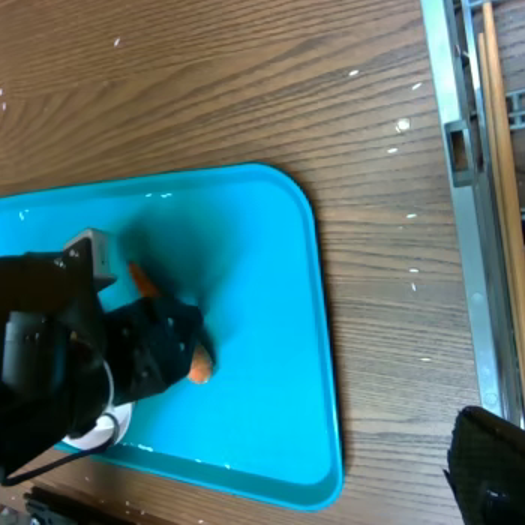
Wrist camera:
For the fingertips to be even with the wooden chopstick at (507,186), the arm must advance 19.0 centimetres.
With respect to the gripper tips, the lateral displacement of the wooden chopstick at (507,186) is 16.1 centimetres right.
